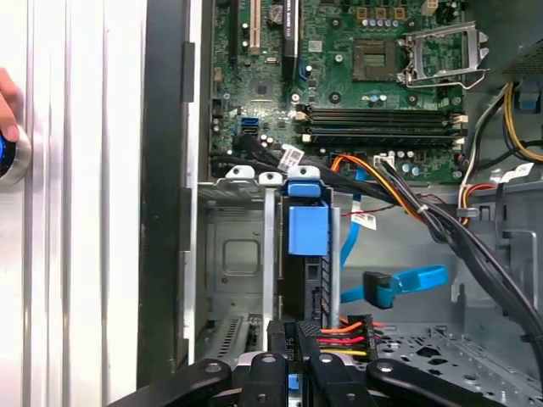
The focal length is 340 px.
the grey metal drive cage at column 233, row 253 z-depth	13.2 in
distance between the grey metal drive cage at column 233, row 253 and the green motherboard at column 339, row 75	8.0 in
Distance (the disk at column 305, row 253, point column 150, row 19)	5.7 in
lens-to-green motherboard at column 339, row 75 distance	12.9 in
distance from camera to the disk at column 305, row 253	7.1 in
shallower of point column 334, row 58 and point column 505, row 388	Point column 505, row 388
point column 299, row 181 camera depth	7.2 in
